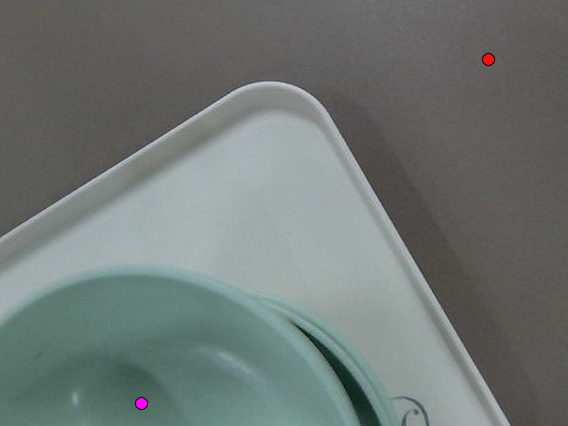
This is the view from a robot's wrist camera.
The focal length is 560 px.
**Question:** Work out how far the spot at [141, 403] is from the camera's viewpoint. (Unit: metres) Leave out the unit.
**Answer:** 0.23

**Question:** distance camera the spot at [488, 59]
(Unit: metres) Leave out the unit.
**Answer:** 0.25

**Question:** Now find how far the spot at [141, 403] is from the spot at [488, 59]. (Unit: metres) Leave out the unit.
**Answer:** 0.21

